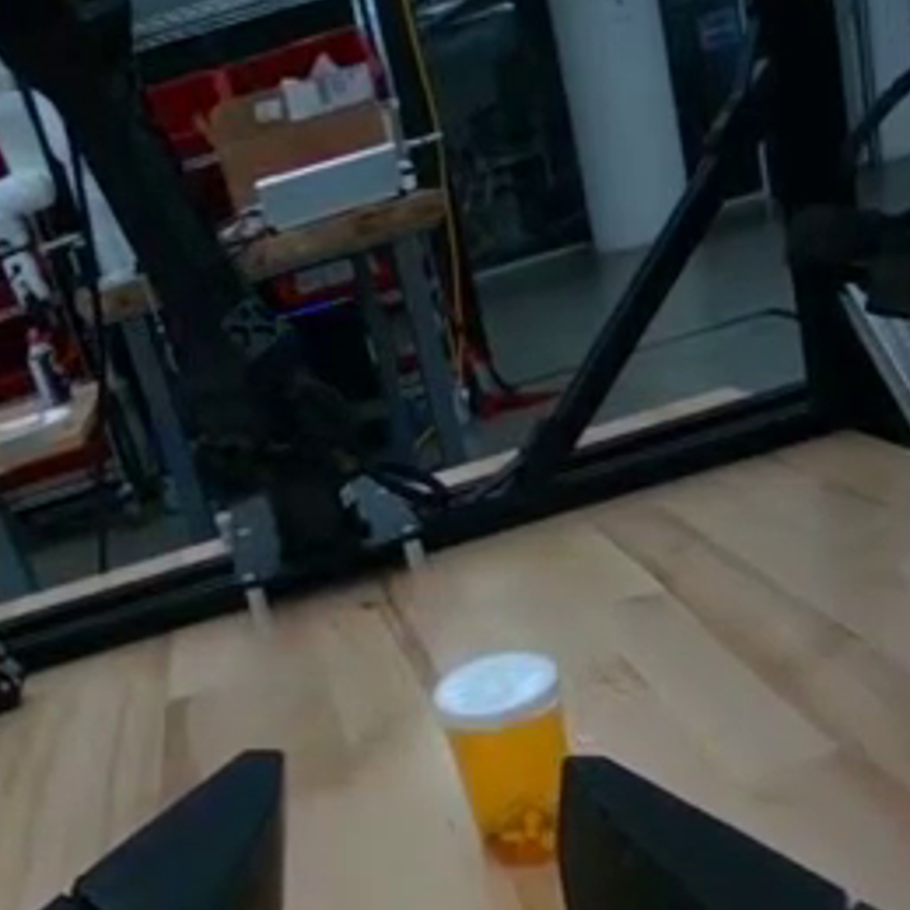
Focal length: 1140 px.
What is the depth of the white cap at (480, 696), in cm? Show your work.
Actual span ~ 4.3 cm
Edge pixels: (437, 711), (554, 672)
Span in pixels = sqrt((554 - 437)**2 + (711 - 672)**2) = 123 px
Distance from the camera = focal length * actual span / span in pixels = 1140 * 4.3 / 123 = 39.9 cm
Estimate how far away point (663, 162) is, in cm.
508.3
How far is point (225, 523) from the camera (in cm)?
76.9
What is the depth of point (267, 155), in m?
2.694
